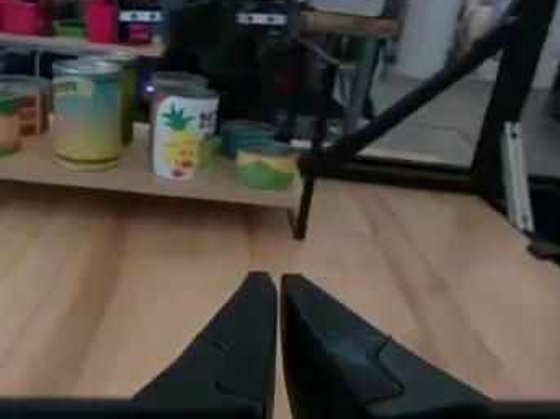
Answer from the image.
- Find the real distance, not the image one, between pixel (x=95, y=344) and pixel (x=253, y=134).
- 30.0 cm
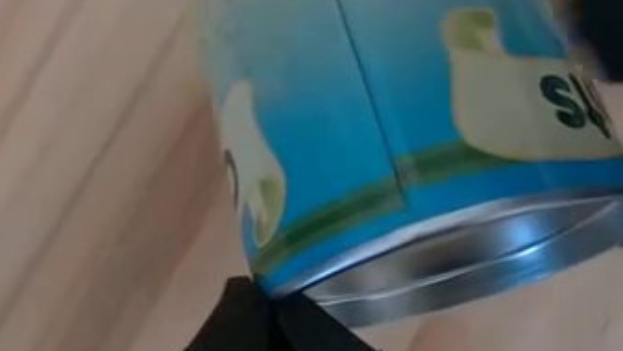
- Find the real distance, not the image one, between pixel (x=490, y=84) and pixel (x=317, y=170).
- 2.8 cm
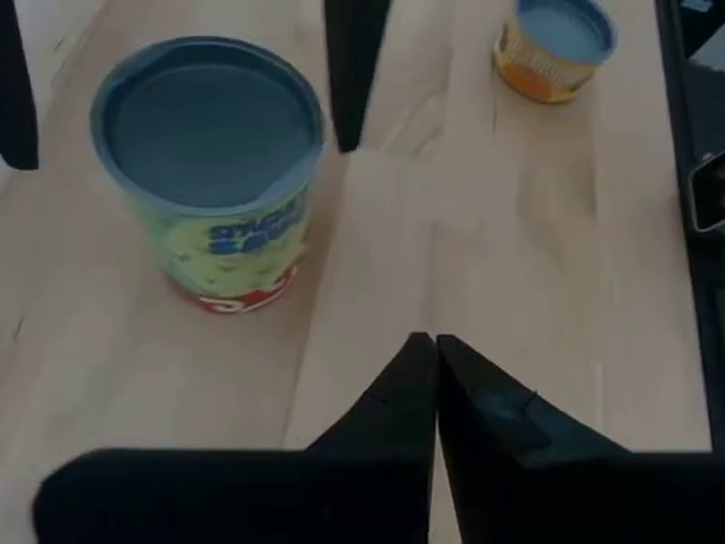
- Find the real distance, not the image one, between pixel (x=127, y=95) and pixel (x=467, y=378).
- 13.0 cm
